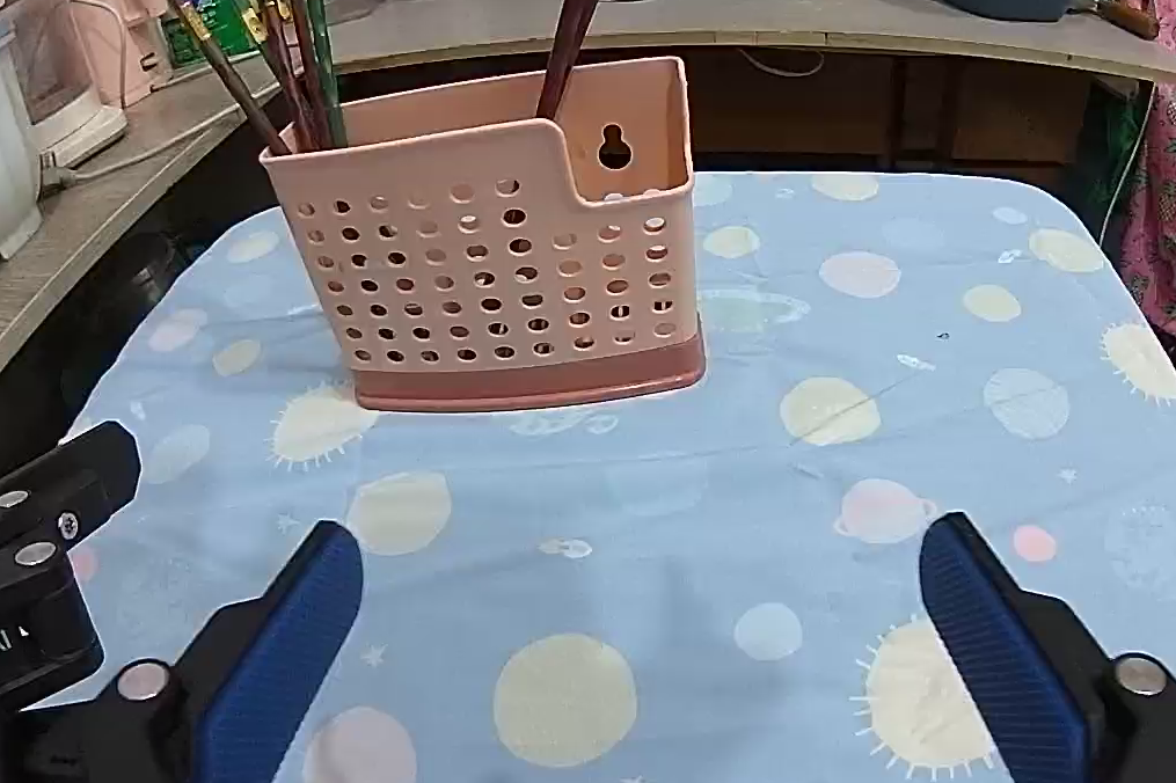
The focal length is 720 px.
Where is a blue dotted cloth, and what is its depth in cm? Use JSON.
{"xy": [641, 769], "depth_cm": 21.2}
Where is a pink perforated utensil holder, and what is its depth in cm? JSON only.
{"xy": [494, 257], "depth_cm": 30.1}
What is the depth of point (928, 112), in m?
0.846
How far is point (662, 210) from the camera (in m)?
0.295
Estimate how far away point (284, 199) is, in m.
0.285
